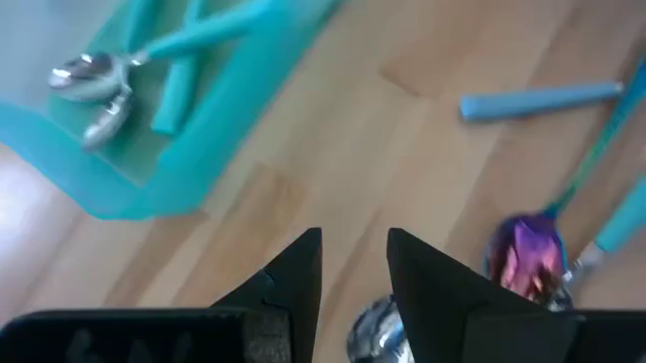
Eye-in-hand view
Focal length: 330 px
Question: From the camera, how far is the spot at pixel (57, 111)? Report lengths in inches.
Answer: 10.2 in

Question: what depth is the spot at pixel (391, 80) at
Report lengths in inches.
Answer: 8.9 in

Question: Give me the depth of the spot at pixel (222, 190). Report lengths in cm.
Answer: 22.9 cm

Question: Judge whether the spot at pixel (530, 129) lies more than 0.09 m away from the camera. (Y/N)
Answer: Y

